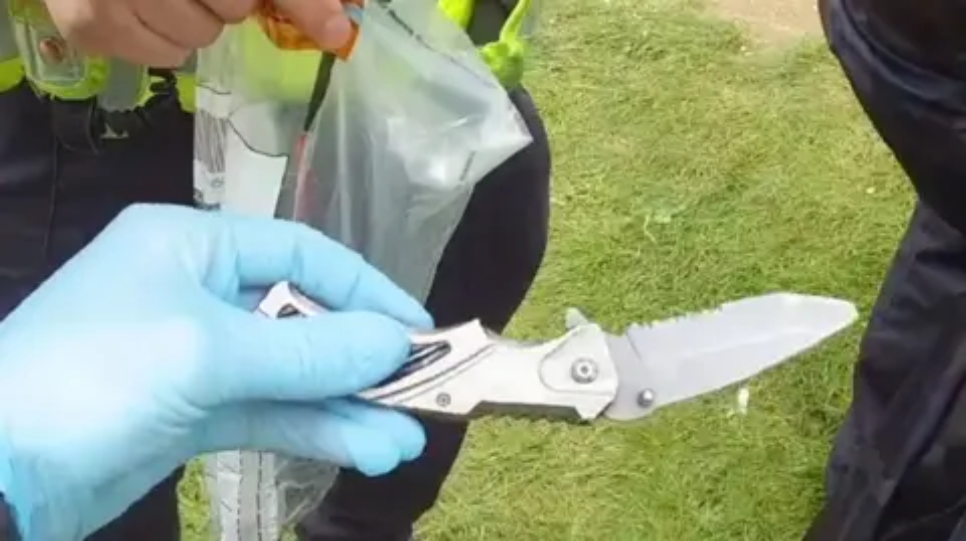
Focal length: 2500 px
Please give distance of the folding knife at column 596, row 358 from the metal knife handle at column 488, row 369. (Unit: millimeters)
36 millimeters
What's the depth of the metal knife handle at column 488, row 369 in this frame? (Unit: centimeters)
82.0 centimeters
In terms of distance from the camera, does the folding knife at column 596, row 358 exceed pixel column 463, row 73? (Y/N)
N
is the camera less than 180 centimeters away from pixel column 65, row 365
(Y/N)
Y
